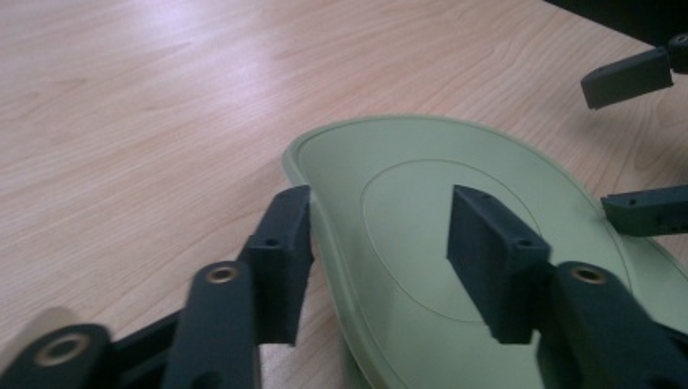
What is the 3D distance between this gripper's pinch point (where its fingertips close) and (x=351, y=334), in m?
0.042

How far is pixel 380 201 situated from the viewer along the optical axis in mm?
165

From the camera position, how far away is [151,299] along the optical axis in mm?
141

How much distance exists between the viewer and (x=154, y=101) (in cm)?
21.2

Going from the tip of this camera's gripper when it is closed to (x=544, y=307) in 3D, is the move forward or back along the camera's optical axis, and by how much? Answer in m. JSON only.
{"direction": "back", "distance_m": 0.045}

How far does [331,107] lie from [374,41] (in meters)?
0.090

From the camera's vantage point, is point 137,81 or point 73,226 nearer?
point 73,226

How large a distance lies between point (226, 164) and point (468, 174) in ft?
0.415

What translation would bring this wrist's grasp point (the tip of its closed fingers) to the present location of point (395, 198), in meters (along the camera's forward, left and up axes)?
(0.053, -0.014, 0.006)

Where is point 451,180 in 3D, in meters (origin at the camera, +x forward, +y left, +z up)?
(0.178, -0.054, 0.007)

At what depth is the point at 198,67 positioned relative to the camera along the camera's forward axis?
236 millimetres

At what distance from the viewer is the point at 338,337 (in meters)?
0.133

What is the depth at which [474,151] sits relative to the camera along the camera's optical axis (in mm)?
190

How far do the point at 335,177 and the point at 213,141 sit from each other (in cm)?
7.8

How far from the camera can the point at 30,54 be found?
0.749 feet

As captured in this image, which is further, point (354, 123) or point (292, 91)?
point (292, 91)

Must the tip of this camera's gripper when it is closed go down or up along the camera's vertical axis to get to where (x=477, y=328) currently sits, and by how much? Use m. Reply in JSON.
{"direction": "down", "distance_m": 0.040}

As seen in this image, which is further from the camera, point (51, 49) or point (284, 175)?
point (51, 49)

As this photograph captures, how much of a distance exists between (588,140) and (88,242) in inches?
11.23

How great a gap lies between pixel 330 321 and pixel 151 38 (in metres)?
0.241

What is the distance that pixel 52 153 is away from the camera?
7.14 inches

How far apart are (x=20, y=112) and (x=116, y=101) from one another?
4.8 centimetres

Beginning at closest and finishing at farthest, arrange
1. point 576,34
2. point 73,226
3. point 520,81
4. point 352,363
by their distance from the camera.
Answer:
point 352,363 → point 73,226 → point 520,81 → point 576,34

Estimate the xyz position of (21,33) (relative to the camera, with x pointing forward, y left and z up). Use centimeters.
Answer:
(24.1, 22.2, 11.1)

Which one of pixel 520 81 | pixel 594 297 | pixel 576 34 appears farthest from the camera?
pixel 576 34

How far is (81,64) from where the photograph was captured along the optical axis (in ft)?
0.747

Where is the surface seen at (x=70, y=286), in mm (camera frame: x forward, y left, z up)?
(141, 111, -37)
